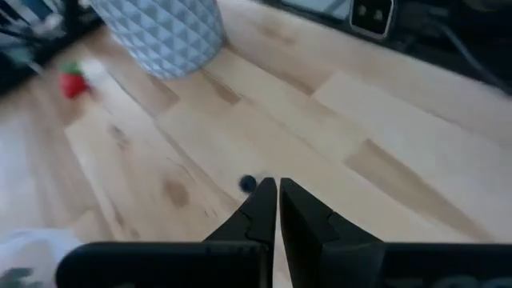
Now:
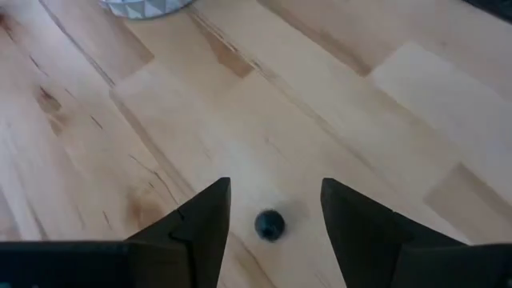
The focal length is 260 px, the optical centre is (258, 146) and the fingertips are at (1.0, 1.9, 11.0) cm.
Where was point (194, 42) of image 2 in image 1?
[204, 87]
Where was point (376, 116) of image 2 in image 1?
[316, 117]
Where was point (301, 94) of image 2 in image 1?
[270, 110]
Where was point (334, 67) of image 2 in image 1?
[290, 92]
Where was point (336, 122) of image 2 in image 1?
[291, 124]
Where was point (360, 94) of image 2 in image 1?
[306, 106]
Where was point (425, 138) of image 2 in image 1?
[346, 126]
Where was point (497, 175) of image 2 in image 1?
[389, 143]
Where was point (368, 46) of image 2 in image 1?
[312, 77]
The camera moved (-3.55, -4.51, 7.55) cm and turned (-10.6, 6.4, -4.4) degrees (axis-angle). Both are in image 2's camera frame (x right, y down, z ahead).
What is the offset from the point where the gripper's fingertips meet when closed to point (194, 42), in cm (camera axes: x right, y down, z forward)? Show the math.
Same point in image 1: (204, 87)
Lens distortion: small, but there's too little parallax to triangulate reliably
Depth ≈ 17.1 cm
Right of the camera = (x - centre x) × depth / focal length = (194 - 258) × 17.1 / 260 = -4.2 cm
Down from the camera = (y - centre y) × depth / focal length = (42 - 146) × 17.1 / 260 = -6.8 cm
From the fingertips = (right, down, depth) - fingertips = (-4.2, -6.8, 17.1) - (1.0, 1.9, 11.0) = (-5.2, -8.7, 6.1) cm
Would the fingertips close on that exact spot? no
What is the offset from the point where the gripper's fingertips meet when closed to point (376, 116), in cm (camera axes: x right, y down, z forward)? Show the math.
Same point in image 1: (316, 117)
Lens distortion: small
With the camera's turn undone = (316, 117) rotated by (10.6, -6.4, 4.4) degrees = (292, 71)
Parallax in x = 292 - 376 = -84 px
Pixels from centre = 292 - 258 = 34 px
Depth = (focal length × move right - pixels from centre × move ahead) / parallax = (260 × (-3.55) - 34 × 7.55) / (-84) = (-923 - 256.7) / (-84) = -1179.7 / (-84) = 14.0 cm
Right of the camera = (x - centre x) × depth / focal length = (376 - 258) × 14.0 / 260 = 6.4 cm
Down from the camera = (y - centre y) × depth / focal length = (116 - 146) × 14.0 / 260 = -1.6 cm
From the fingertips = (right, down, depth) - fingertips = (6.4, -1.6, 14.0) - (1.0, 1.9, 11.0) = (5.4, -3.5, 3.0) cm
Would the fingertips close on that exact spot? no
